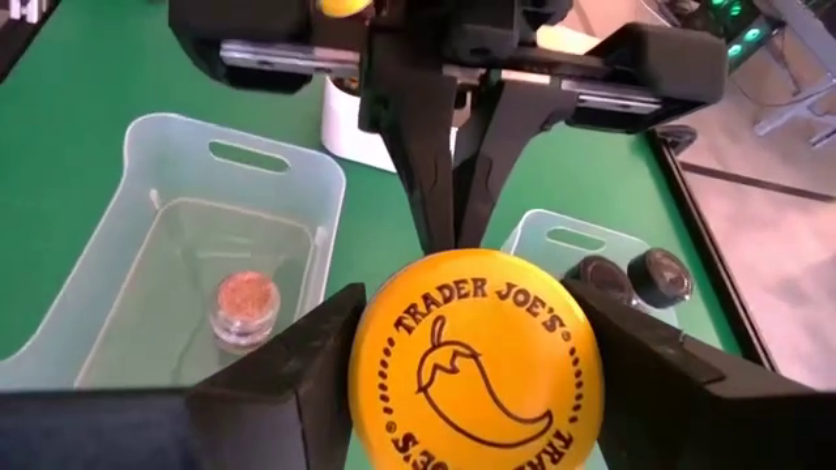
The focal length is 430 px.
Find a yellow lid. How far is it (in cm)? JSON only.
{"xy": [477, 393], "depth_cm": 7.7}
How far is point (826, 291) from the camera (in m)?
2.115
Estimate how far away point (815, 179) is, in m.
2.759
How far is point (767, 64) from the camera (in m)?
3.086
